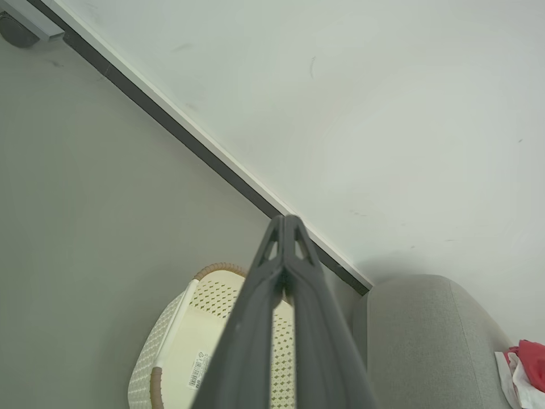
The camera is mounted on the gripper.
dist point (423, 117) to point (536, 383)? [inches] approx. 22.6 inches
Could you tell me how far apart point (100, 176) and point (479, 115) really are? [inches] approx. 30.2 inches
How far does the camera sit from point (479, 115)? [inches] approx. 21.9 inches
